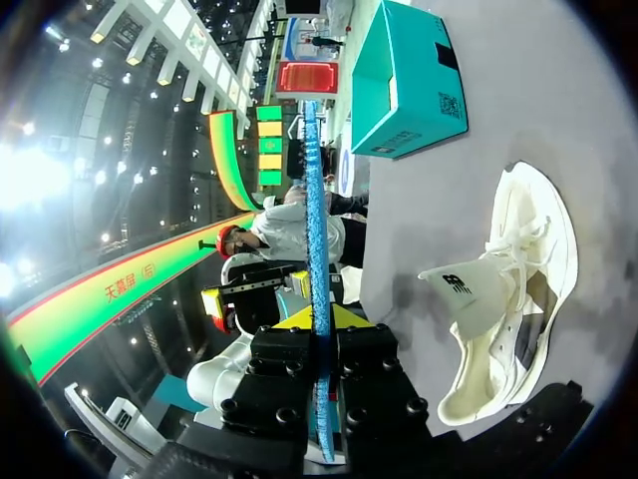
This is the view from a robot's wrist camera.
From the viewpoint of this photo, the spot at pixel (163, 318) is 4.281 metres away.
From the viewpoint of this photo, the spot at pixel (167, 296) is 4.637 metres away.
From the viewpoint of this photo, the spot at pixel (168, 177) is 4.766 metres away.
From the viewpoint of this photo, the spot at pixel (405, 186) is 0.543 metres away.
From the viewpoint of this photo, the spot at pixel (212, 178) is 6.818 metres away.
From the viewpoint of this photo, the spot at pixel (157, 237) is 4.544 metres away.
